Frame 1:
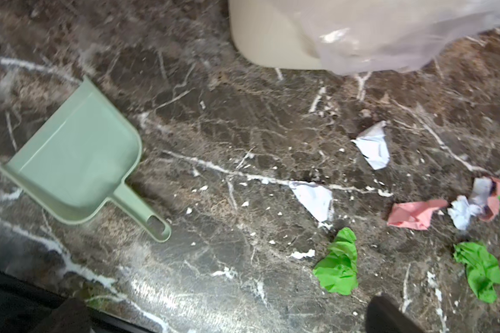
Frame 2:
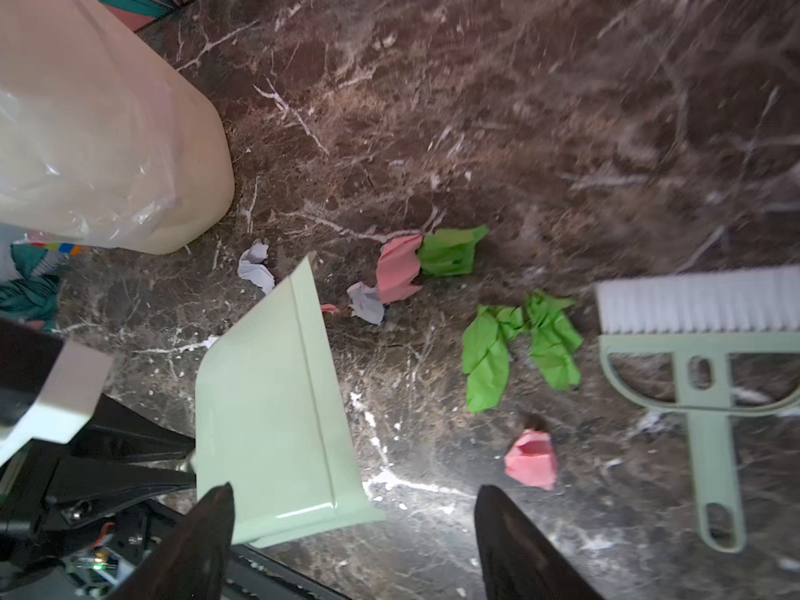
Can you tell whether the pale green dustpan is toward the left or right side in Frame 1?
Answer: left
